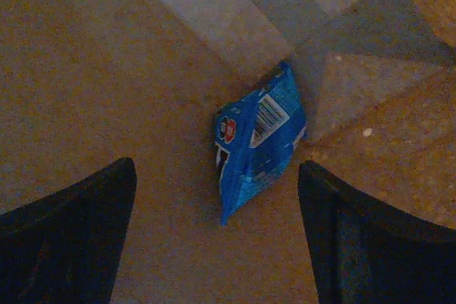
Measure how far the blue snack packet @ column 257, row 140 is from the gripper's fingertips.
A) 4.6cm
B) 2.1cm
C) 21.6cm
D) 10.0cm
D
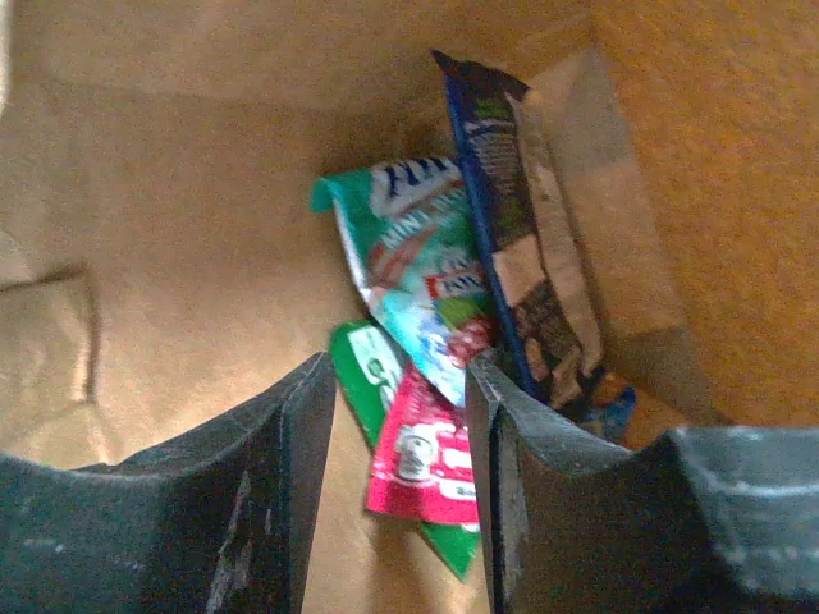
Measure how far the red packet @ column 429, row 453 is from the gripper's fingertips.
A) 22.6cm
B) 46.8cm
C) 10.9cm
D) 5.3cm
C
